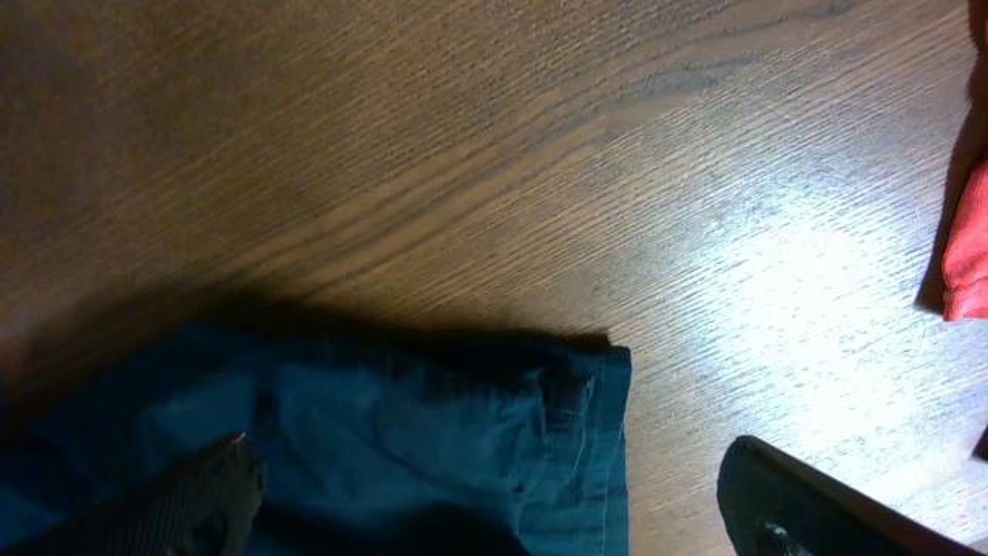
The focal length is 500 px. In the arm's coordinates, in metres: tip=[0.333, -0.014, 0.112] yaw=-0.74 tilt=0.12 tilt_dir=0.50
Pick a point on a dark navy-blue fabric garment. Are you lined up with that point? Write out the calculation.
Dark navy-blue fabric garment: at (406, 431)
Going straight down, the gripper lands at: (479, 270)
Error right in the picture ≈ -0.028 m
Error up in the picture ≈ -0.048 m
Picture right, in the arm's axes = (cos(yaw), sin(yaw)) = (cos(-0.74), sin(-0.74)) = (0.738, -0.674)
Picture up, in the arm's axes = (-sin(yaw), cos(yaw)) = (0.674, 0.738)
Move = error right × picture right + error up × picture up = -0.028 × (0.738, -0.674) + (-0.048) × (0.674, 0.738) = (-0.053, -0.017) m
New position = tip + move = (0.333, -0.014) + (-0.053, -0.017) = (0.280, -0.031) m
Distance to move = √((-0.053)² + (-0.017)²) = 0.056 m
Lined up (within 0.02 m)? 0.056 ≥ 0.02, so no
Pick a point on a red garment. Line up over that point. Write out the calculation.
Red garment: at (965, 260)
Going straight down, the gripper lands at: (479, 270)
Error right in the picture ≈ 0.208 m
Error up in the picture ≈ 0.003 m
Picture right, in the arm's axes = (cos(yaw), sin(yaw)) = (cos(-0.74), sin(-0.74)) = (0.738, -0.674)
Picture up, in the arm's axes = (-sin(yaw), cos(yaw)) = (0.674, 0.738)
Move = error right × picture right + error up × picture up = 0.208 × (0.738, -0.674) + 0.003 × (0.674, 0.738) = (0.156, -0.138) m
New position = tip + move = (0.333, -0.014) + (0.156, -0.138) = (0.489, -0.152) m
Distance to move = √(0.156² + (-0.138)²) = 0.208 m
Lined up to begin with (within 0.02 m)? 0.208 ≥ 0.02, so no
